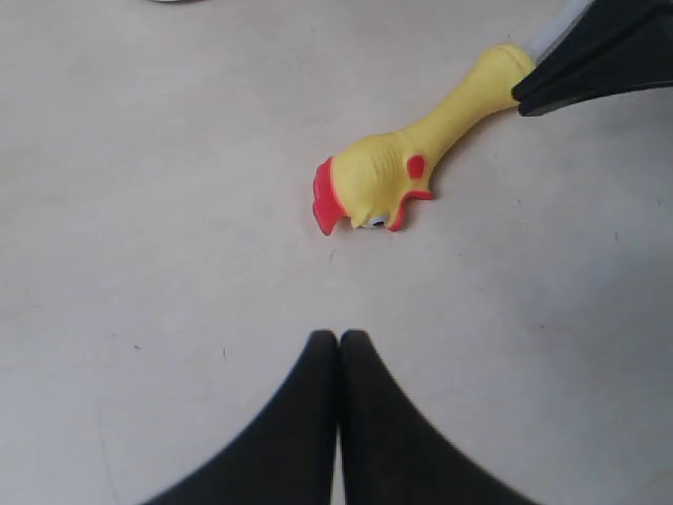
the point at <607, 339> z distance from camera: 0.30 metres
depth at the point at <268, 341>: 0.30 metres
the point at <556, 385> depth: 0.29 metres
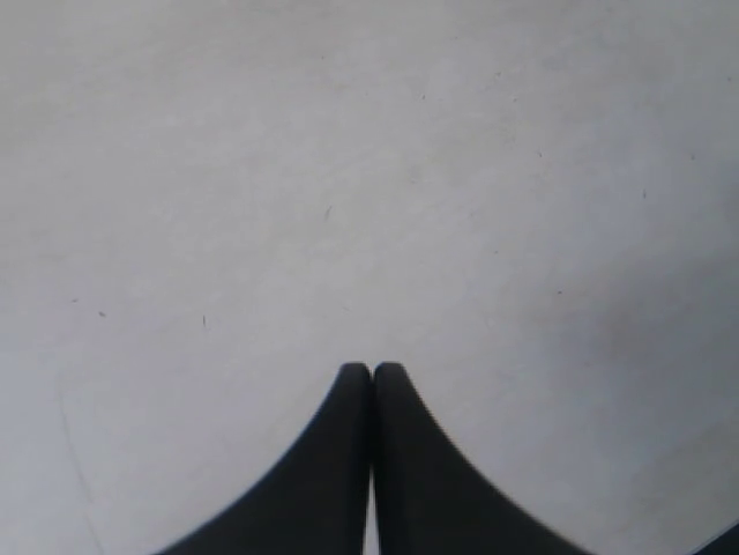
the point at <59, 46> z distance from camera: 0.31 metres
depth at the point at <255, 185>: 0.30 metres
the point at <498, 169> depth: 0.32 metres
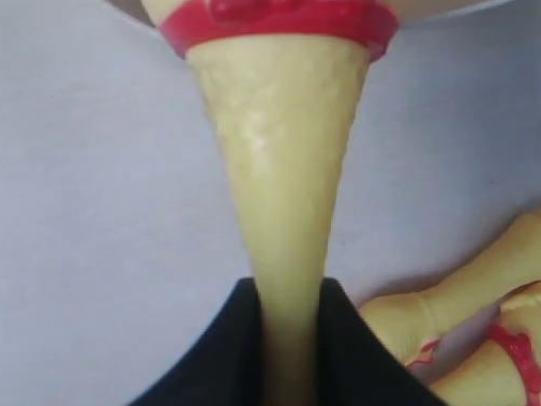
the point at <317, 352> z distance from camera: 0.10 metres
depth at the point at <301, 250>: 0.10 metres
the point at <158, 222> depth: 0.28 metres
